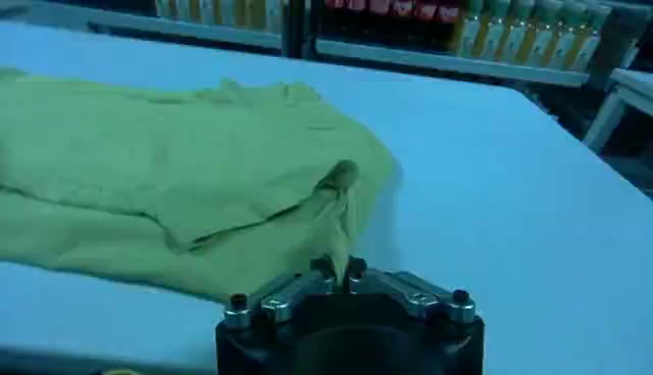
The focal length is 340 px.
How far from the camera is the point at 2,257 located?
0.736ft

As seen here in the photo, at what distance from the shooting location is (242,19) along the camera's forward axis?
1.12 metres

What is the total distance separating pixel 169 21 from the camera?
109.4 centimetres

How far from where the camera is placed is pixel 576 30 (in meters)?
1.09
